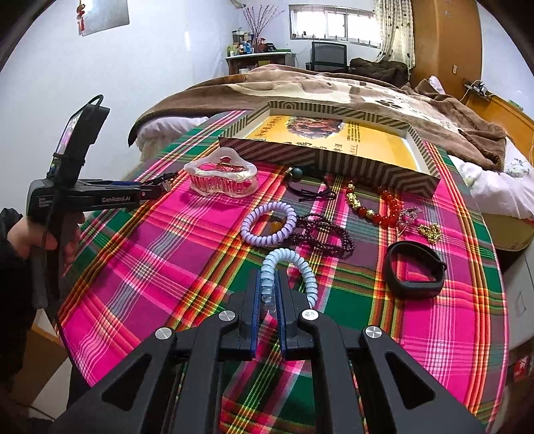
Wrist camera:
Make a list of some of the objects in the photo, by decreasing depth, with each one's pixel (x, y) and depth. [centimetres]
black office chair: [325, 56]; 176.1 cm
brown blanket: [395, 73]; 142.2 cm
black fitness band: [294, 174]; 24.9 cm
clear plastic hair clip: [223, 171]; 22.8 cm
striped cardboard box: [424, 185]; 20.6 cm
red bead bracelet: [394, 207]; 19.8 cm
dark beaded bracelet: [309, 222]; 19.7 cm
purple coil hair tie: [248, 238]; 18.5 cm
gold earring: [433, 233]; 17.5 cm
black fitness band: [425, 254]; 14.8 cm

